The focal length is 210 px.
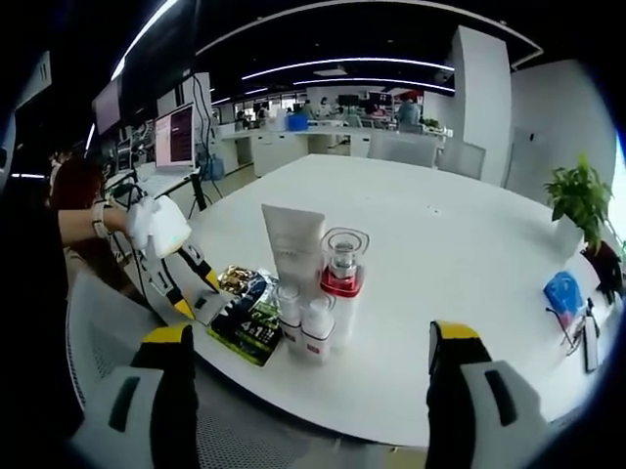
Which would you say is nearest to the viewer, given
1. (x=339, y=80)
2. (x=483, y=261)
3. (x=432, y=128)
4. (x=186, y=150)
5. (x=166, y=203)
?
(x=166, y=203)

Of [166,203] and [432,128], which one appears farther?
[432,128]

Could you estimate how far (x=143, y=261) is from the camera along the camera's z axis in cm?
21.0

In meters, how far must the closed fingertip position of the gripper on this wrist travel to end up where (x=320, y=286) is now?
0.058

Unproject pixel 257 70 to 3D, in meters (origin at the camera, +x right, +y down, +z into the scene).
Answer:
(-1.375, -4.233, 3.941)

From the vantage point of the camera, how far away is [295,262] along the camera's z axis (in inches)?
7.55

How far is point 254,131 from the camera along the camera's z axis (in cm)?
306.4

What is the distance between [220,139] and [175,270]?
11.899 ft

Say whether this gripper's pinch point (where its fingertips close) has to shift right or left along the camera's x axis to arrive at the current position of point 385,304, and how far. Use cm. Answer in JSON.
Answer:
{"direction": "right", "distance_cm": 10.6}

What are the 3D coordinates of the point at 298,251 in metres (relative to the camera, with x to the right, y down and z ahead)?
(-0.011, 0.015, 0.185)

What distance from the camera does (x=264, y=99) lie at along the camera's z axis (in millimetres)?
5051

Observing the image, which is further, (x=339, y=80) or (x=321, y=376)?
(x=339, y=80)

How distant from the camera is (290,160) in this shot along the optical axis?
2.781 m

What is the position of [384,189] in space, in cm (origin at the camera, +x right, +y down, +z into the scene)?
(26.4, -16.4, 69.4)

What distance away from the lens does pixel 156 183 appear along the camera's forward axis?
0.553m

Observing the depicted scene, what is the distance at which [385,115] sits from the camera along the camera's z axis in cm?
373.3

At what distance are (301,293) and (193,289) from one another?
0.885 ft

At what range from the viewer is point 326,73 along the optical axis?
4346 mm

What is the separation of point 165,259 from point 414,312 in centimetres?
54.0

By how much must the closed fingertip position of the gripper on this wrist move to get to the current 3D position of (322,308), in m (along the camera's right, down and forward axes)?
(-0.002, 0.007, 0.040)

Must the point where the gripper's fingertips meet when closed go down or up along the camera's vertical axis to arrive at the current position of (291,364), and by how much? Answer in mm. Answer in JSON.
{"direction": "down", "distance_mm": 110}

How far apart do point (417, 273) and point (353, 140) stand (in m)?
2.259

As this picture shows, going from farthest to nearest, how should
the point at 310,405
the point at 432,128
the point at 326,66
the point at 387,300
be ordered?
the point at 326,66
the point at 432,128
the point at 387,300
the point at 310,405

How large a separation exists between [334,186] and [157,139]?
2.516 feet

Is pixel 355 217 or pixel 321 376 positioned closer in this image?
pixel 321 376

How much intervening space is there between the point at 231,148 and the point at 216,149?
0.284 metres

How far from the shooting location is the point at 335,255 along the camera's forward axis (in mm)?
165
